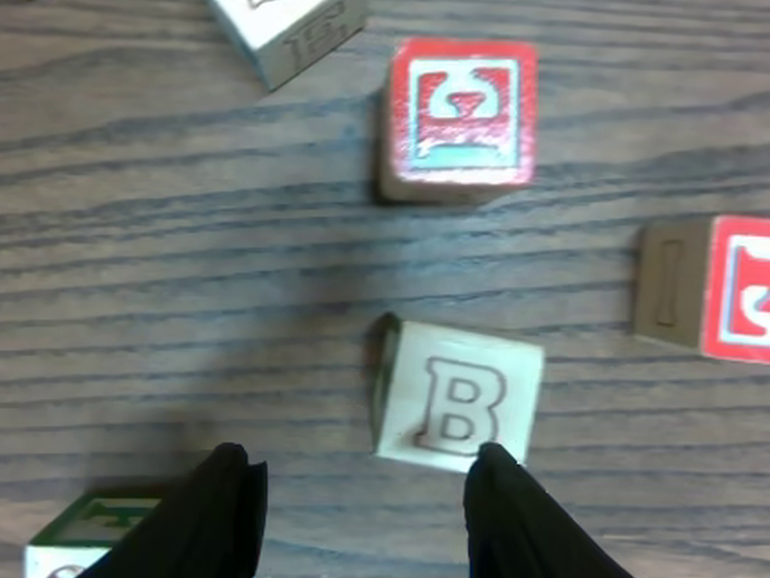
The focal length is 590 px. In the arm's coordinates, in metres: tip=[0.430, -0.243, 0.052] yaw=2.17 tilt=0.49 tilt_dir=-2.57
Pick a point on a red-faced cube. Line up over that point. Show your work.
Red-faced cube: pixel (461, 85)
Where the gripper would land: (338, 407)
Error right in the picture ≈ 0.025 m
Error up in the picture ≈ 0.072 m
Picture right, in the arm's axes = (cos(yaw), sin(yaw)) = (cos(2.17), sin(2.17)) = (-0.564, 0.826)
Picture up, in the arm's axes = (-sin(yaw), cos(yaw)) = (-0.826, -0.564)
Move = error right × picture right + error up × picture up = 0.025 × (-0.564, 0.826) + 0.072 × (-0.826, -0.564) = (-0.074, -0.020) m
New position = tip + move = (0.430, -0.243) + (-0.074, -0.020) = (0.356, -0.263) m
Distance to move = √((-0.074)² + (-0.020)²) = 0.077 m
Lined up before the move (within 0.02 m)? 0.077 ≥ 0.02, so no
